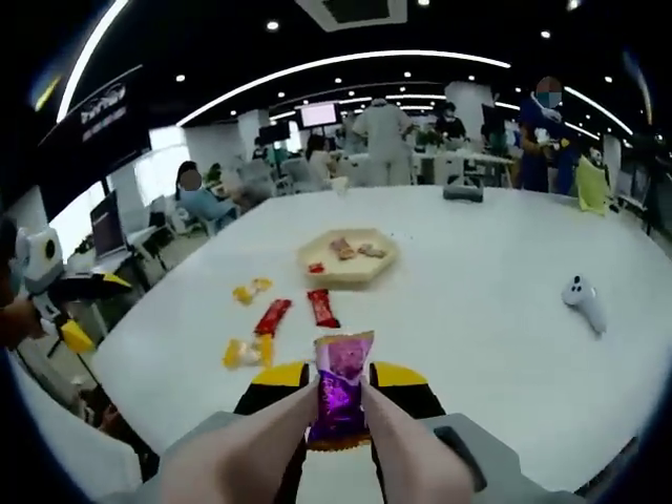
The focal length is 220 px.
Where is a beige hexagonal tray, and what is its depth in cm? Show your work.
Location: (311, 256)
Endpoints: (298, 256), (396, 256)
Size in the image = 396 - 298 = 98 px
Real size ~ 21.0 cm
Depth = focal length * real size / size in the image = 220 * 21.0 / 98 = 47.1 cm
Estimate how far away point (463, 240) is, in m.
0.48
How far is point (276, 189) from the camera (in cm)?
236.4
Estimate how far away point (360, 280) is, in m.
0.39
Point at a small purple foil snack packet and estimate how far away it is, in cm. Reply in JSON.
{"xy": [339, 429], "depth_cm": 8.6}
